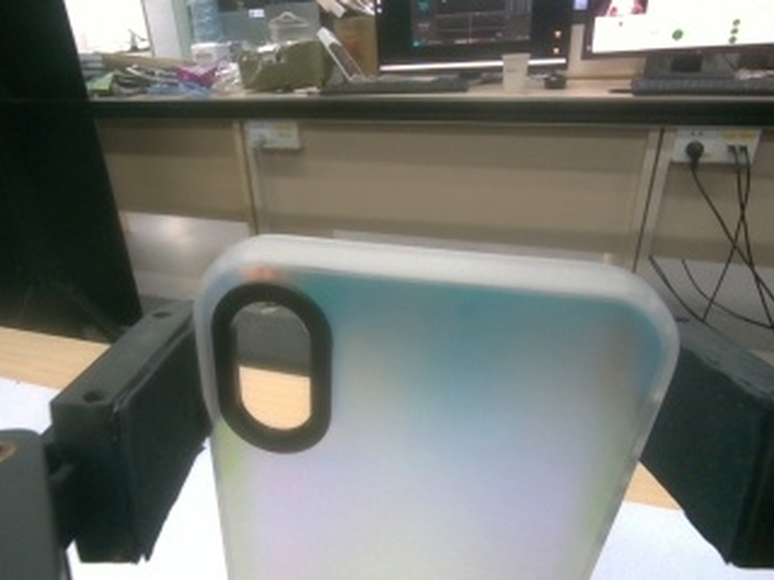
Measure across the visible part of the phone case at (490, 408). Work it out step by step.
Actual span ~ 6.8 cm
Edges: (209, 408), (656, 408)
Apparent span = 656 - 209 = 447 px
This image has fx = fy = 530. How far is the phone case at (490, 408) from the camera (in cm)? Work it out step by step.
Distance = focal length * actual span / apparent span = 530 * 6.8 / 447 = 8.1 cm
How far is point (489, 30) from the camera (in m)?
1.61
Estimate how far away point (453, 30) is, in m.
1.64
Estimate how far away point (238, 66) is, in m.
1.69
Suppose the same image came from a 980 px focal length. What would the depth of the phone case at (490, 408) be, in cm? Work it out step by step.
Distance = focal length * actual span / apparent span = 980 * 6.8 / 447 = 14.9 cm
